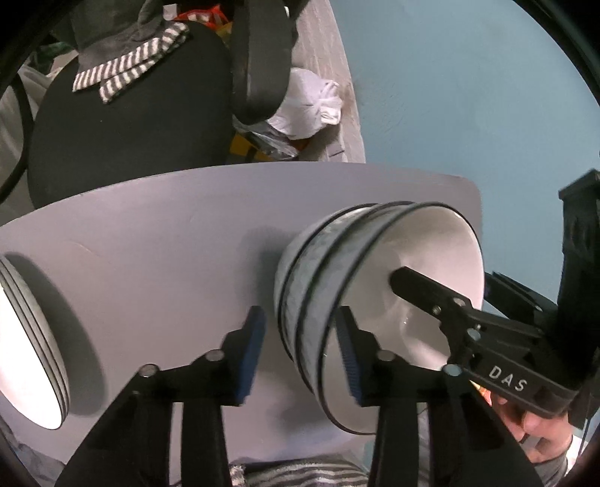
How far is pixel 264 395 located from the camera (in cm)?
17.3

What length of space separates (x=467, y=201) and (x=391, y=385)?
0.281 m

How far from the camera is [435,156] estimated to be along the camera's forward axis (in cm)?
31.7

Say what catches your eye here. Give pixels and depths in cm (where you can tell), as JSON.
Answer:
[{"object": "blue wall", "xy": [468, 94]}, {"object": "grey table", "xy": [168, 239], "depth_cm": 12.9}, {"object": "black office chair", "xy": [141, 112], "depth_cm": 26.8}, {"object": "striped cloth", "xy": [300, 473]}]

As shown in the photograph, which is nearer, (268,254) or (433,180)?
(268,254)

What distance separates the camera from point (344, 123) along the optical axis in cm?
52.1

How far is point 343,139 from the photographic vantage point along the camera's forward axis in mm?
543

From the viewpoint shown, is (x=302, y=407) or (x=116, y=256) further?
(x=302, y=407)

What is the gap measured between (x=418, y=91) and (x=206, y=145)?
0.381 metres

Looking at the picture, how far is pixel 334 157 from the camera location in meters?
0.599

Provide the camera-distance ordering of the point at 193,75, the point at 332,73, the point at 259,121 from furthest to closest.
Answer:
the point at 332,73, the point at 193,75, the point at 259,121

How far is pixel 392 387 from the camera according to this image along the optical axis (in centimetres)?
6.0

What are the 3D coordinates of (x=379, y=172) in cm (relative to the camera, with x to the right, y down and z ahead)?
(6.7, -6.7, 17.5)

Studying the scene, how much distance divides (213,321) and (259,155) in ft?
1.898

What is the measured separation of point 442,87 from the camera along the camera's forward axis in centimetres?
24.5

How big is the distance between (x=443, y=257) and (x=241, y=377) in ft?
0.430

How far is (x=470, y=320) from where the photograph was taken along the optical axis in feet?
0.269

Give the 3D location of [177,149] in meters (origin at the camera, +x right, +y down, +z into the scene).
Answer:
(-0.196, -0.168, 0.309)
